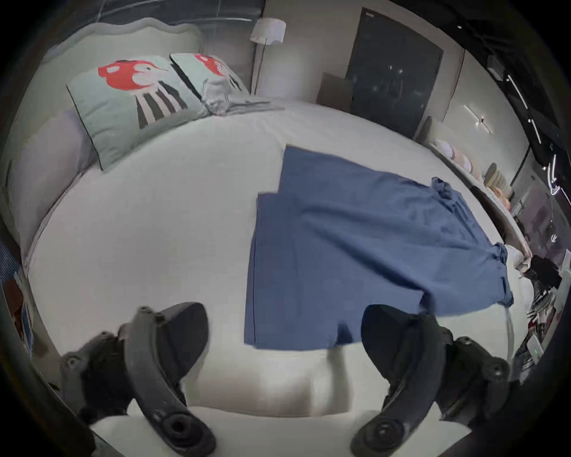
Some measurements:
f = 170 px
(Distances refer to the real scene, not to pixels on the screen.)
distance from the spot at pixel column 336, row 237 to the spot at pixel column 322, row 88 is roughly 1979 millimetres
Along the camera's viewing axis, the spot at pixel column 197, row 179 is 225 millimetres out.
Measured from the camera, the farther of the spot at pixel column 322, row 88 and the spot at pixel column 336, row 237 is the spot at pixel column 322, row 88.
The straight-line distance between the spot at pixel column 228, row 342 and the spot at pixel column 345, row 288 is 116 millimetres.
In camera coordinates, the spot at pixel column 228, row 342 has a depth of 107 millimetres.
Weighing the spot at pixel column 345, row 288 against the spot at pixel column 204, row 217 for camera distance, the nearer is the spot at pixel column 345, row 288.
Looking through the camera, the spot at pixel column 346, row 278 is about 161 millimetres away.
